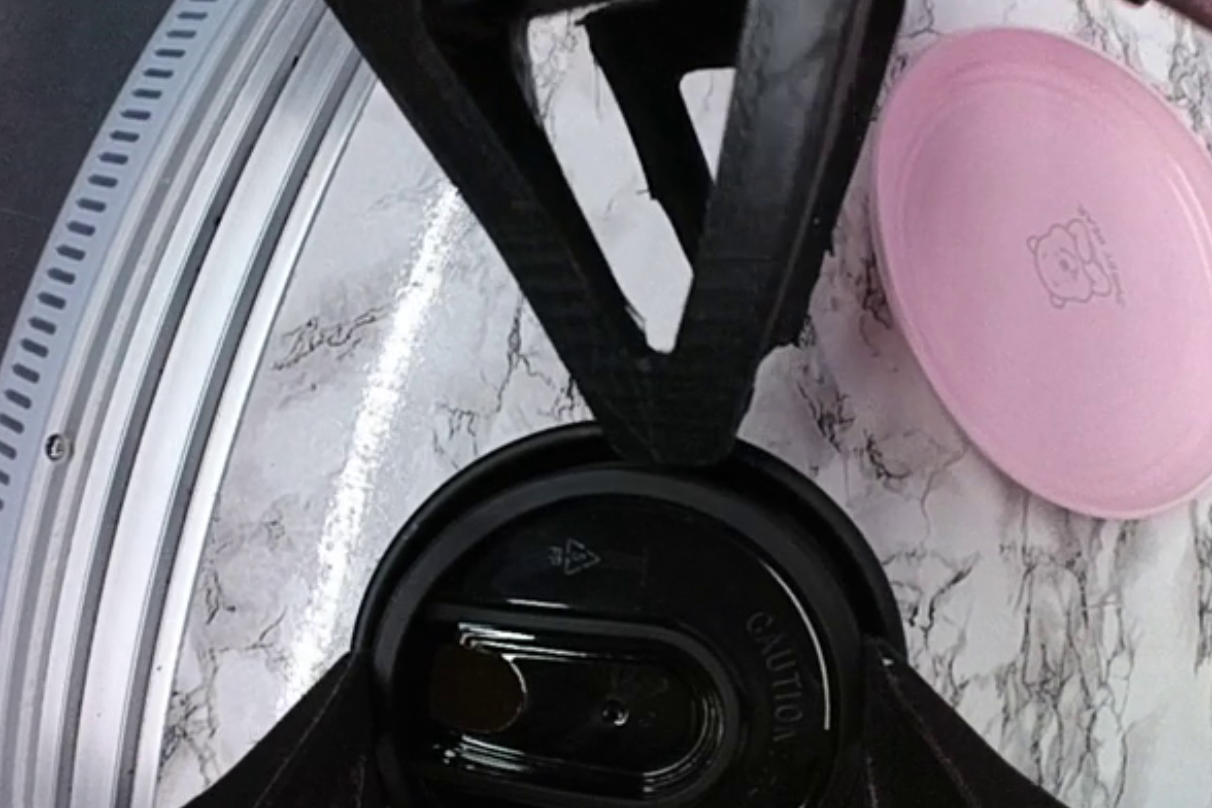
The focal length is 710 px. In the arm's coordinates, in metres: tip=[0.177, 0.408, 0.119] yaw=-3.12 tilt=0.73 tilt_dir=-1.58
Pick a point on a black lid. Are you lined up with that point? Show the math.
Black lid: pixel (619, 668)
Where the gripper would land if lowered straight down: (613, 693)
Offset right in the picture ~ 0.000 m
Offset up in the picture ~ 0.005 m
Picture right, in the arm's axes = (cos(yaw), sin(yaw)) = (cos(-3.12), sin(-3.12)) = (-1.000, -0.022)
Picture up, in the arm's axes = (-sin(yaw), cos(yaw)) = (0.022, -1.000)
Move = offset right * picture right + offset up * picture up = 0.000 * (-1.000, -0.022) + 0.005 * (0.022, -1.000) = (0.000, -0.005) m
Target = tip + move = (0.177, 0.408) + (0.000, -0.005) = (0.177, 0.403) m
Length of the move = sqrt(0.000**2 + (-0.005)**2) = 0.005 m
Lined up (within 0.02 m)? 0.005 < 0.02, so yes
